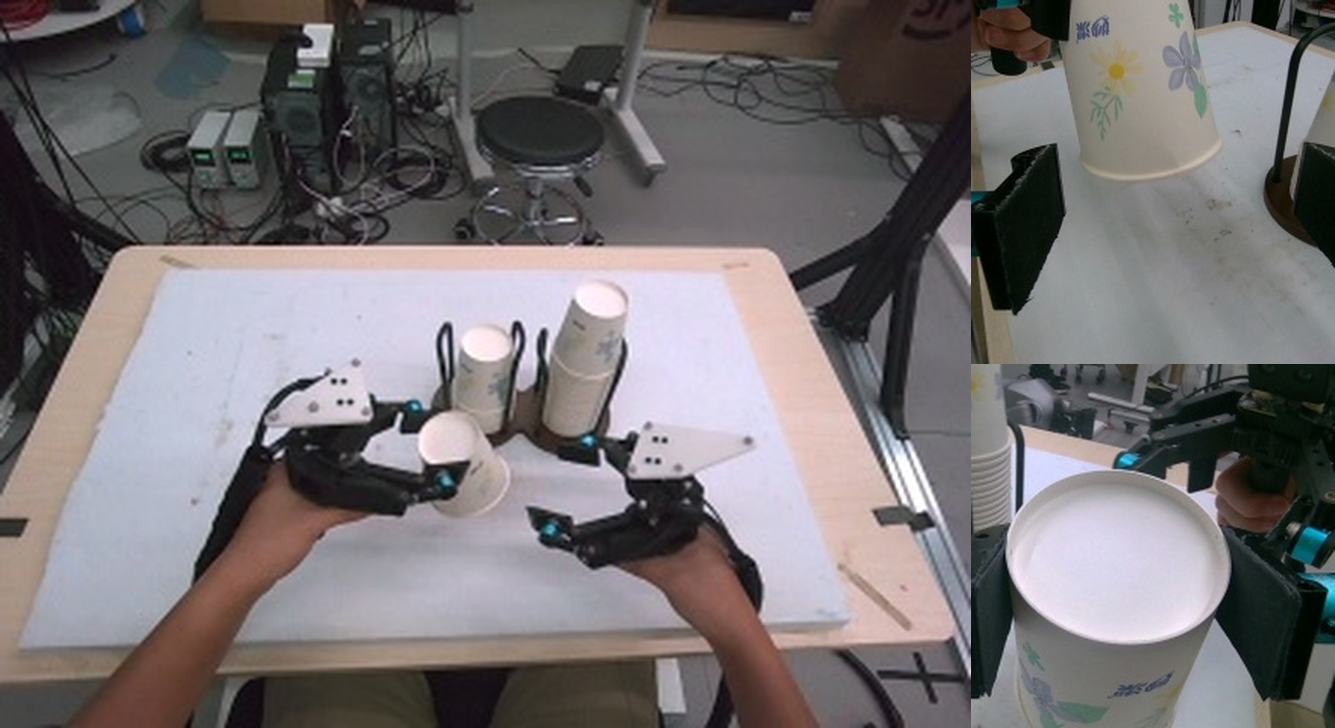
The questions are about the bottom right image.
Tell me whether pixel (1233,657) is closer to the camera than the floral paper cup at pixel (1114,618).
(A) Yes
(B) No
(B) No
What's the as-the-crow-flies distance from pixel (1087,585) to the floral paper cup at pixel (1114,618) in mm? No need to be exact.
10 mm
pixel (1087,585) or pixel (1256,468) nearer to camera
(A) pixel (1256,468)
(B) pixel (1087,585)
(B) pixel (1087,585)
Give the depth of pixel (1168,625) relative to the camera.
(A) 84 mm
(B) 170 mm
(A) 84 mm
